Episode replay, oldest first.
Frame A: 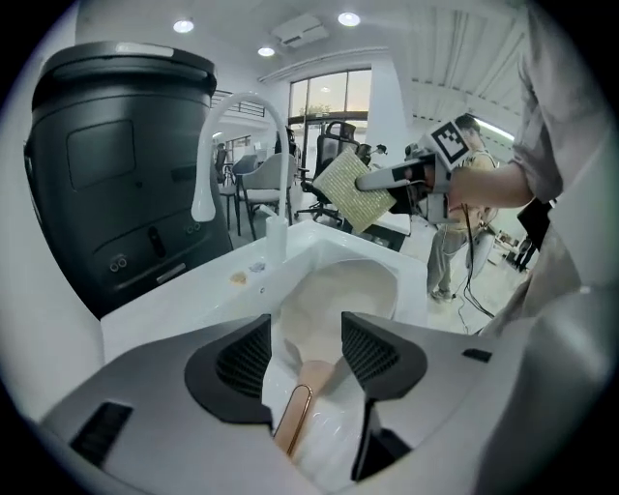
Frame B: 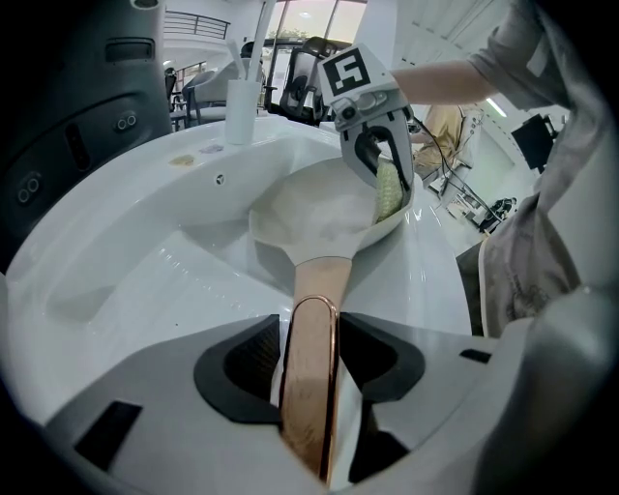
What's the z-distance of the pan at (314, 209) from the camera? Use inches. 13.6 in
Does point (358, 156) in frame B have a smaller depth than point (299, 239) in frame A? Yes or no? Yes
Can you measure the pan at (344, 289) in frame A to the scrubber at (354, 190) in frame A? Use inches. 12.2 in
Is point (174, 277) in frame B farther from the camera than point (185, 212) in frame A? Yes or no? No
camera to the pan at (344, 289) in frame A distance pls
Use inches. 17.2 in
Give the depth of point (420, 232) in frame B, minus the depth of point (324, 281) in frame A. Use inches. -11.1 in
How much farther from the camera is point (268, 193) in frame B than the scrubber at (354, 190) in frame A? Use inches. 4.1 in
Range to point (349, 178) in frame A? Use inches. 8.9 in
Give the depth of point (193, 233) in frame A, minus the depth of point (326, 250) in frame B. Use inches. 9.3 in
